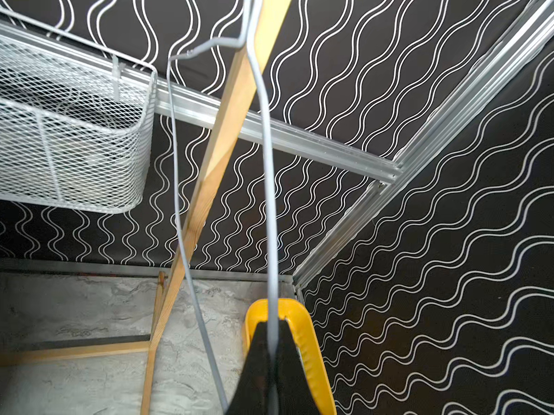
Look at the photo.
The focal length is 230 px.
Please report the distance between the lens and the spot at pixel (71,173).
Roughly 20.9 centimetres.
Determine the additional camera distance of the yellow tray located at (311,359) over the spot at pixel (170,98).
Roughly 24.9 centimetres.
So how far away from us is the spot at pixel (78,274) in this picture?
Roughly 46.3 centimetres.
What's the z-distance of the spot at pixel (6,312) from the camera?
Roughly 38.2 centimetres.
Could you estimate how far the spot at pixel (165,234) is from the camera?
Roughly 49.2 centimetres.
